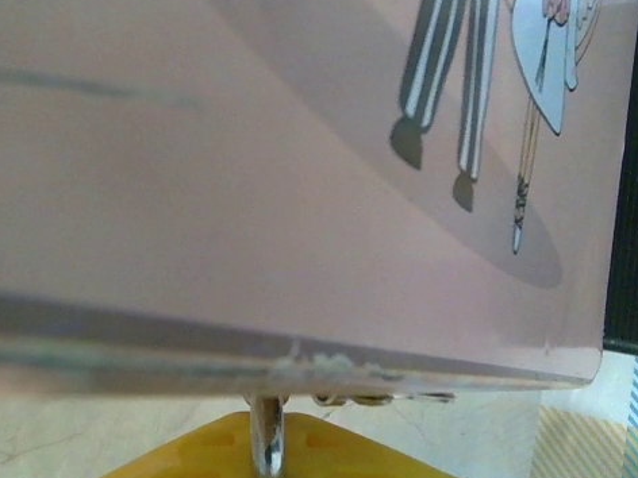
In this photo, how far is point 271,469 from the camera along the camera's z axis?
0.221 feet

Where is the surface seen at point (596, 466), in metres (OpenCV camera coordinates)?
(0.295, 0.243, 0.591)

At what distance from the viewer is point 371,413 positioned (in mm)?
236

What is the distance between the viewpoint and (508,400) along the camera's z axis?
45.2 centimetres

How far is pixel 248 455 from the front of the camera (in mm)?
73

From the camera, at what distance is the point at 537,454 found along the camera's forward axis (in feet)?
2.036

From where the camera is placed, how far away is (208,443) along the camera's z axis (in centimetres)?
7.6

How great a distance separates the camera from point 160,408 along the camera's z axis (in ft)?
0.431

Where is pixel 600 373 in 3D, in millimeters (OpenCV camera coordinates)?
(309, 149, 612)

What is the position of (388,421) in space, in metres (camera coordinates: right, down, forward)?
(0.032, 0.086, 0.252)

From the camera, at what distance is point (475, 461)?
15.12 inches

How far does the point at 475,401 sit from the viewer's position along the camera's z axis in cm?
37.1
